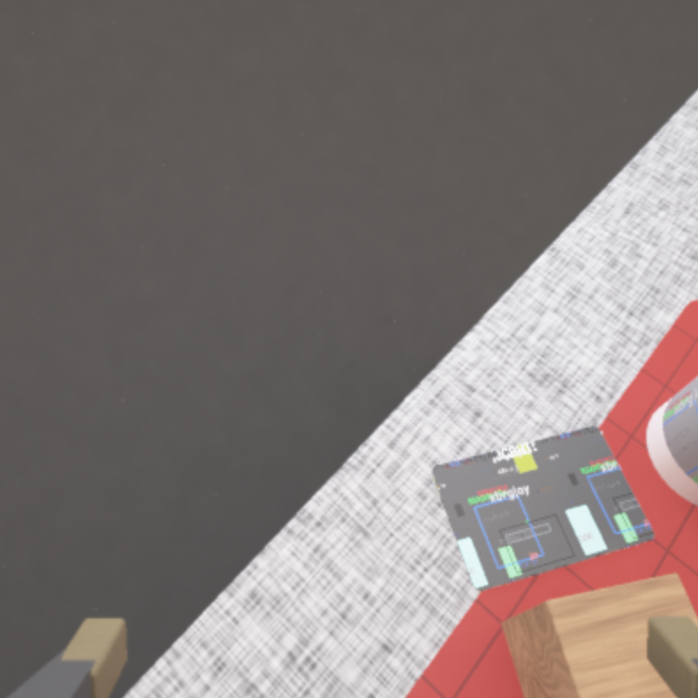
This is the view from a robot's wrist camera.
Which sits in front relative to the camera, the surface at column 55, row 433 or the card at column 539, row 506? the card at column 539, row 506
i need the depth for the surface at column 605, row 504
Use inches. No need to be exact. 12 inches
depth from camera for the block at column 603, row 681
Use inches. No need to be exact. 9 inches
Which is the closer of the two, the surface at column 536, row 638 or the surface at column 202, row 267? the surface at column 536, row 638
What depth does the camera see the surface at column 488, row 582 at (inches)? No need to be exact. 11 inches
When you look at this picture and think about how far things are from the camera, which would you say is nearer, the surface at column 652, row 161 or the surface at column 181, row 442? the surface at column 652, row 161
